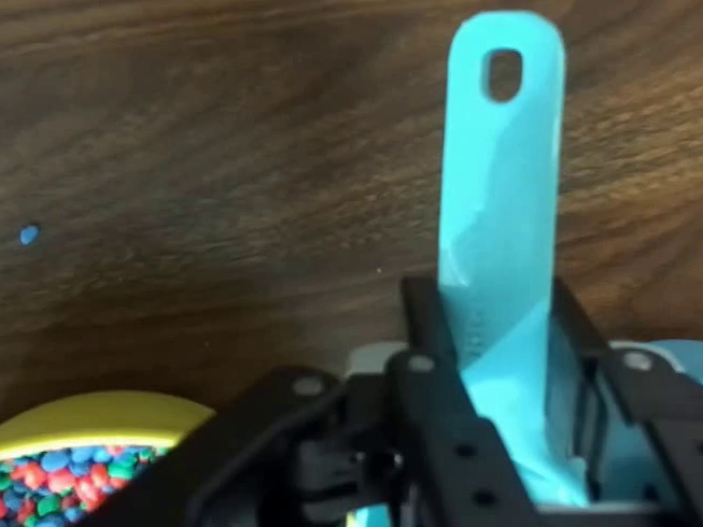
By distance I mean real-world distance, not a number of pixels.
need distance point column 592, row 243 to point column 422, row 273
62 millimeters
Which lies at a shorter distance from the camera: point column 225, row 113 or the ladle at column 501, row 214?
the ladle at column 501, row 214
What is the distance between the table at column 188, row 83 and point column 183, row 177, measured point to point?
29 millimeters
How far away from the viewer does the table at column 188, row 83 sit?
227 millimeters
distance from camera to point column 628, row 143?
263 millimeters
